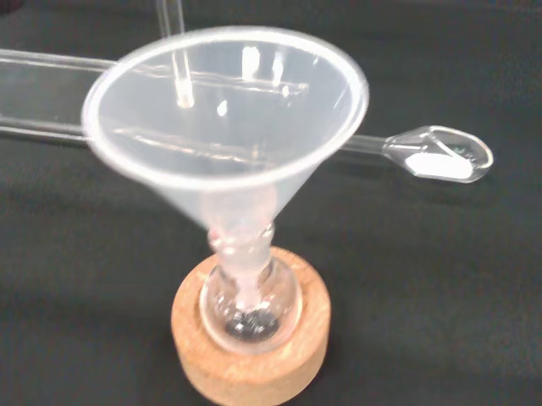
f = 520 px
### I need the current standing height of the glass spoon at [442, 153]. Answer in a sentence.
In this pose, the height of the glass spoon at [442, 153] is 2.8 centimeters.

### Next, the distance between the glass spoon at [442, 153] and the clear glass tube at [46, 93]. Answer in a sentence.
The real-world distance between the glass spoon at [442, 153] and the clear glass tube at [46, 93] is approximately 32.0 centimeters.

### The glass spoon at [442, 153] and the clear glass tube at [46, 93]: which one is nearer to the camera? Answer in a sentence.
Between the glass spoon at [442, 153] and the clear glass tube at [46, 93], the one that comes first in depth is the glass spoon.

